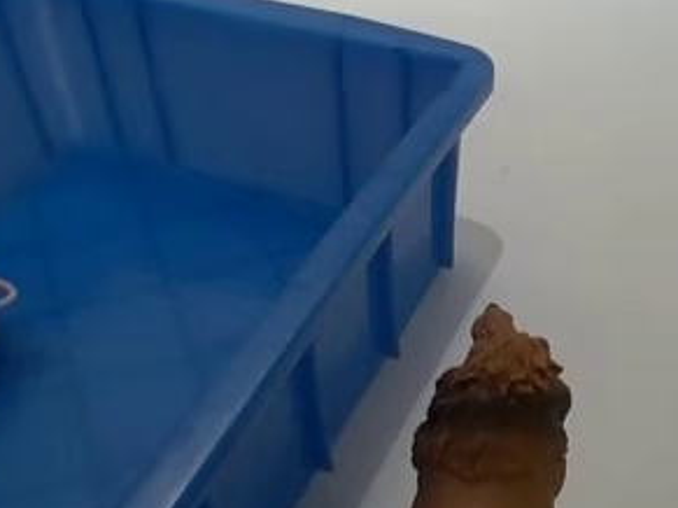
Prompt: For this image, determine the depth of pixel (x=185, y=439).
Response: around 18.2 cm

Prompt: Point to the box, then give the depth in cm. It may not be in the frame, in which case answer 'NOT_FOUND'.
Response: (x=227, y=96), 33.4 cm

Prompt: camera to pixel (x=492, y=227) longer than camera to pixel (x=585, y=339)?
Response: yes

